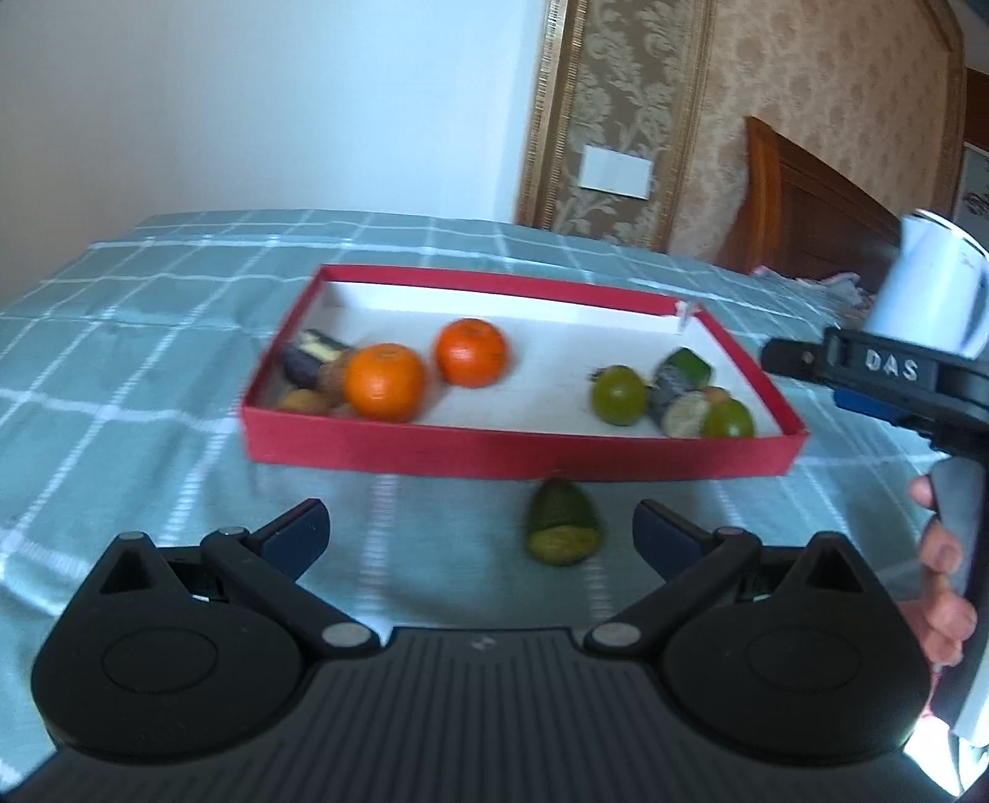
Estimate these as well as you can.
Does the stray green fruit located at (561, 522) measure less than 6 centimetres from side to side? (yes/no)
Yes.
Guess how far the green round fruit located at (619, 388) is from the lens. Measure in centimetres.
Roughly 25.0 centimetres from the viewpoint.
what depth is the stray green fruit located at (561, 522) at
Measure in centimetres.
16.6 centimetres from the camera.
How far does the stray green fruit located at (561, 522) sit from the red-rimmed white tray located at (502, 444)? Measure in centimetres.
My estimate is 4.5 centimetres.
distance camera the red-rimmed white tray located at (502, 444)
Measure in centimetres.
I'd say 19.5 centimetres.
